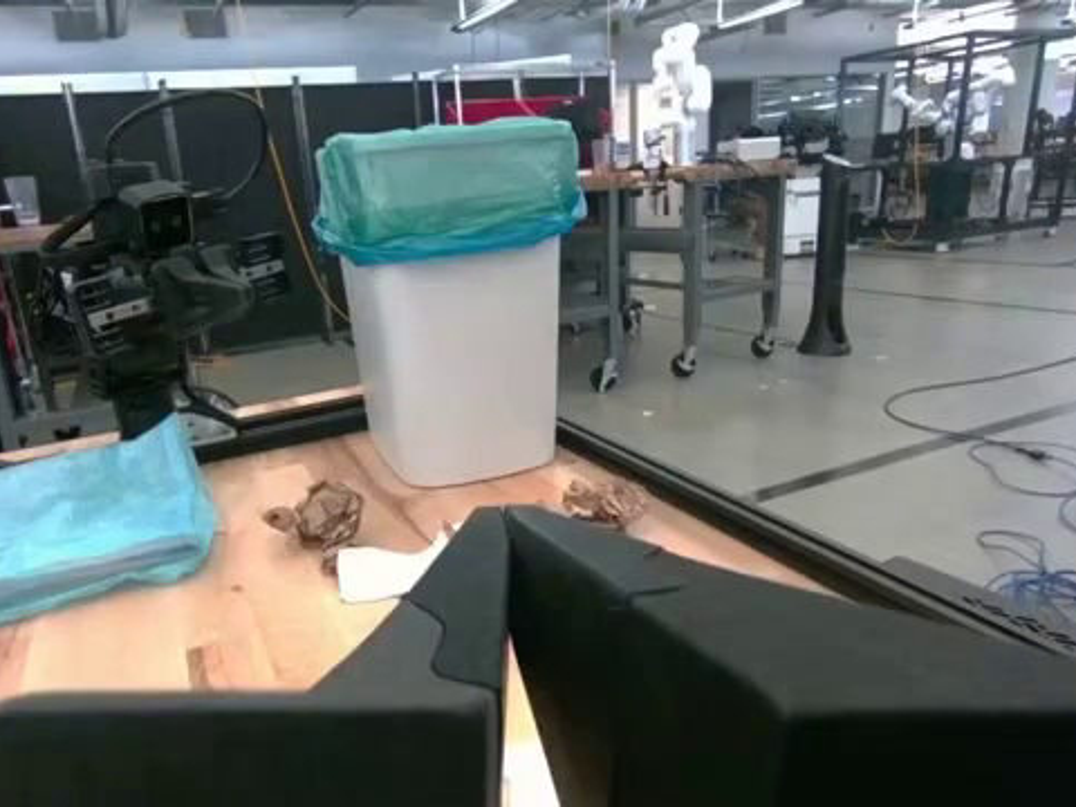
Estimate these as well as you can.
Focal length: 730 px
> What is the maximum extent of the teal bag at <440, 191>? Use millimetres. Roughly is fine.
Around 201mm, longest side.
> distance from camera to the white bin at <456, 314>? Use millimetres. Roughly is fine.
About 563mm.
> Checking: how far is the teal bag at <440, 191> from my camera right now? Use millimetres. Roughly is fine.
That's 530mm.
> Find the real distance, not the image one, between the teal bag at <440, 191> and the white bin at <456, 314>. Use millimetres. Roughly is fine.
It's about 93mm.
> Let's figure out how wide the white bin at <456, 314> is. Use millimetres. Roughly is fine.
178mm or so.
